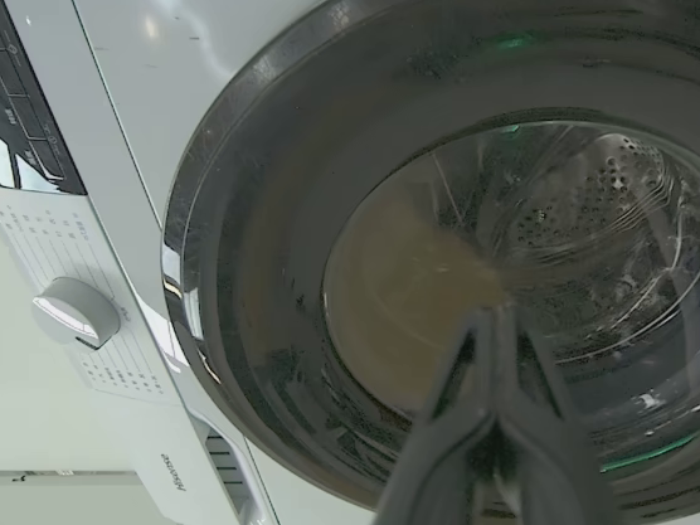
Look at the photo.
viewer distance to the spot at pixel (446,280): 18.2 inches
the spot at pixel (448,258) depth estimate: 17.8 inches
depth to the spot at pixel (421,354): 19.3 inches
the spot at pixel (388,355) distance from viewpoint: 18.8 inches
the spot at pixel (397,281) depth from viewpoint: 18.1 inches
